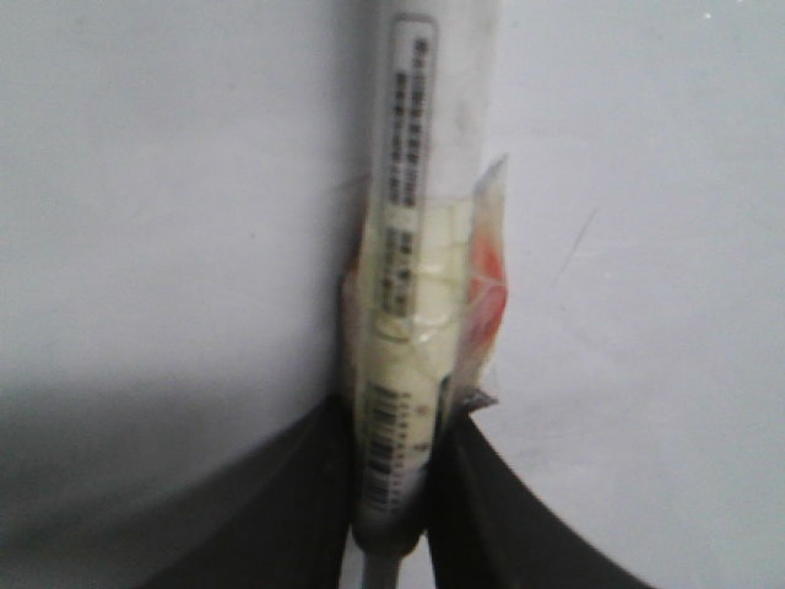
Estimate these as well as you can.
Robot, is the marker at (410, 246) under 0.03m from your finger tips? nope
